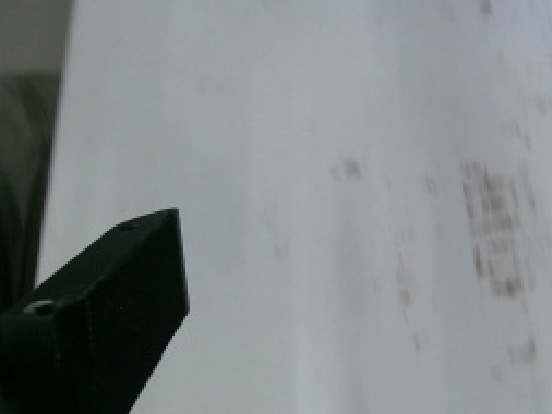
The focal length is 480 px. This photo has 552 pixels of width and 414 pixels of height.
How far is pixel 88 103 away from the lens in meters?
0.29

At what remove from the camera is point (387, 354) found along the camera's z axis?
0.23m

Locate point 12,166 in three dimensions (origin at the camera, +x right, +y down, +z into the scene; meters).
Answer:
(-0.193, -0.030, 0.381)

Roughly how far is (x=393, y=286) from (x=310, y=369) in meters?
0.06

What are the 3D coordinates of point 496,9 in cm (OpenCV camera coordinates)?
(14.0, -12.7, 28.5)

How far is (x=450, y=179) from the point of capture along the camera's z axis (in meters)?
0.25

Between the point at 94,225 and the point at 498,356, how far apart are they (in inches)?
8.51

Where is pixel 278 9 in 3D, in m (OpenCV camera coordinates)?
(0.002, -0.123, 0.297)

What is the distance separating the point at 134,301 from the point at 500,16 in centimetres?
29.4

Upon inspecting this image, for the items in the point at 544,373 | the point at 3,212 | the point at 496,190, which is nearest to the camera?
the point at 544,373

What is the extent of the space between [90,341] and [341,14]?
10.67 inches

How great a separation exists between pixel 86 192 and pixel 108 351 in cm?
21.1

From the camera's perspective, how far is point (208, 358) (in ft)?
0.77

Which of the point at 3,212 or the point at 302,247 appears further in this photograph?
the point at 3,212

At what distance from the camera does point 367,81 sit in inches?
10.85

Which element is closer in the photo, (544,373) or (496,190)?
(544,373)

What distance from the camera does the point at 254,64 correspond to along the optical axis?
0.29m

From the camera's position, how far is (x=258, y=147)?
26.8 centimetres

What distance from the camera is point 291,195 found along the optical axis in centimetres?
25.8

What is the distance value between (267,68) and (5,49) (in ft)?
3.50

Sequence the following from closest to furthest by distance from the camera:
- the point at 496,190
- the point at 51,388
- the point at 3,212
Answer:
1. the point at 51,388
2. the point at 496,190
3. the point at 3,212

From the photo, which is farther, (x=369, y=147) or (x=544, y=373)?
(x=369, y=147)

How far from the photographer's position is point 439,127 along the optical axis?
10.33 inches
